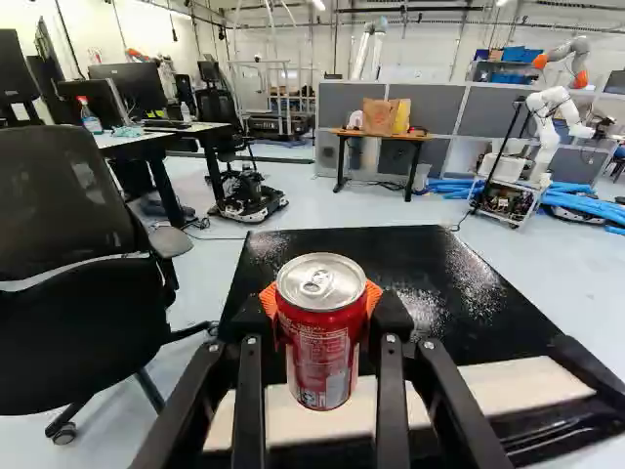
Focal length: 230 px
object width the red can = 4.7 cm
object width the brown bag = 29.9 cm
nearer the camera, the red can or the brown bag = The red can
